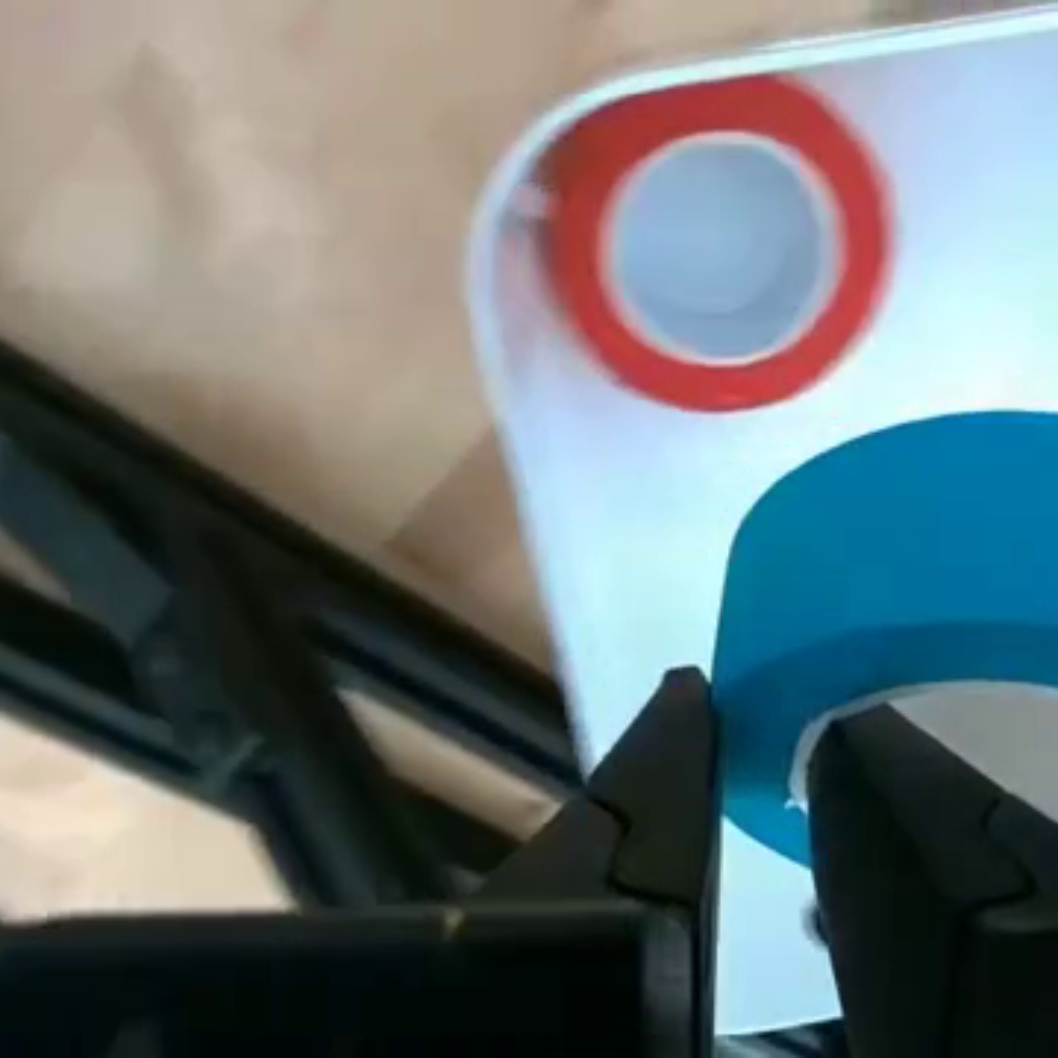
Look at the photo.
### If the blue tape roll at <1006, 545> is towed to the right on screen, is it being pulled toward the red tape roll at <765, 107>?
no

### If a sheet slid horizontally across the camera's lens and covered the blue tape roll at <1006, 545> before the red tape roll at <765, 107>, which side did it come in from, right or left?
right

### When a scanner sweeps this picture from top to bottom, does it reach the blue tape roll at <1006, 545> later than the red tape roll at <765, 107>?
yes

